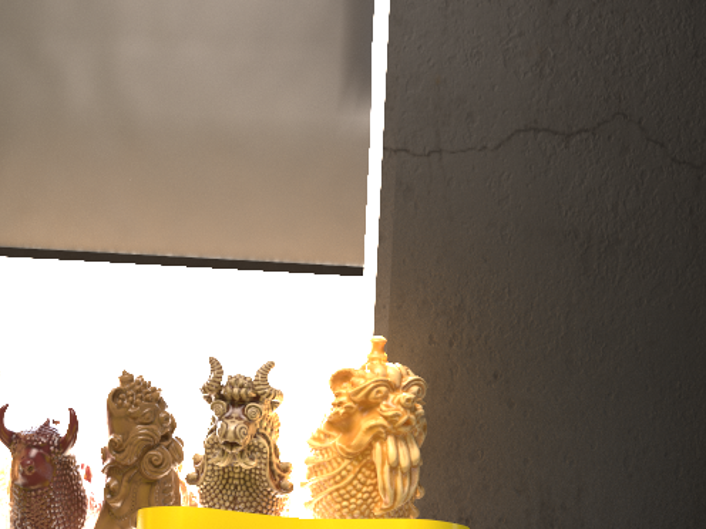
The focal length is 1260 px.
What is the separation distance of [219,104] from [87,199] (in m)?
0.49

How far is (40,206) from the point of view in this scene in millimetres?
3738

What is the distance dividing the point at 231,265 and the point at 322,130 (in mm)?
480

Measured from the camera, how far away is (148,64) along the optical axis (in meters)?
3.71

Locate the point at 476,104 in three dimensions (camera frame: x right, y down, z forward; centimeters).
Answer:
(34, -44, 344)

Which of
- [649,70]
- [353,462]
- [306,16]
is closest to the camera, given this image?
[353,462]

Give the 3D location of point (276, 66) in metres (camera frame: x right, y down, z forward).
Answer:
(-0.23, -0.59, 3.69)

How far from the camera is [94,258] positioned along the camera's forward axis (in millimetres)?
3732

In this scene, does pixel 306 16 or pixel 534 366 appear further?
pixel 306 16

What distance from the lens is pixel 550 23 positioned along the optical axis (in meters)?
3.43

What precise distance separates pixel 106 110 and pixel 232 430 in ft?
3.89

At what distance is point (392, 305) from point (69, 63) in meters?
1.22

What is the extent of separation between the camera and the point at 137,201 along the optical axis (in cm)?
372

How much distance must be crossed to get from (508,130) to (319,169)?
58 centimetres

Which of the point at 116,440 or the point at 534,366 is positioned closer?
the point at 116,440

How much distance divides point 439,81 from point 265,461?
113 centimetres

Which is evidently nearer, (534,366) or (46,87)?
(534,366)

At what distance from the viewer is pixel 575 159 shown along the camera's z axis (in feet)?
11.3

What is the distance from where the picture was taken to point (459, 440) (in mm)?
3469

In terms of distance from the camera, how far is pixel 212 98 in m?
3.70

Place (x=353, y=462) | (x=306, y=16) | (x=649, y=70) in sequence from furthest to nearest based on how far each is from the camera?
(x=306, y=16)
(x=649, y=70)
(x=353, y=462)

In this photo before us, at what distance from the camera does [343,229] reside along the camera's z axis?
12.1ft

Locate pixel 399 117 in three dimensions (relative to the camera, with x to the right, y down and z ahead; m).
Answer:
(0.13, -0.41, 3.46)
